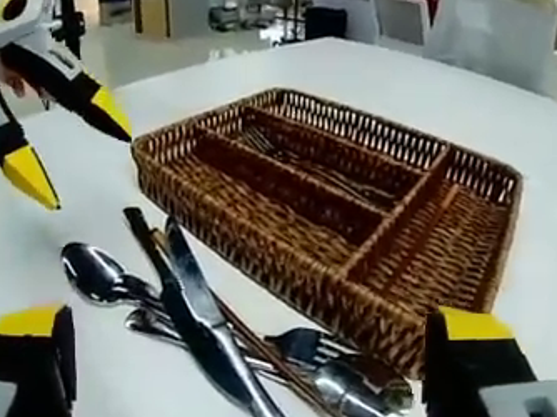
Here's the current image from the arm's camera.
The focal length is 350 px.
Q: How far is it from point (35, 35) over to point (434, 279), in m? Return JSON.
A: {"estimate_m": 0.379}
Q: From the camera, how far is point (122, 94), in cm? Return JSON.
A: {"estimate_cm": 59.5}
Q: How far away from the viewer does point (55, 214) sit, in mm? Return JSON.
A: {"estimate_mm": 316}
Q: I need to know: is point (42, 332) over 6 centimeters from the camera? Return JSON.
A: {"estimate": true}
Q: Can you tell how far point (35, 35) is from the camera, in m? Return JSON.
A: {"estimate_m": 0.202}
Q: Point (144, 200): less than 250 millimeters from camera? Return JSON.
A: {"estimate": false}
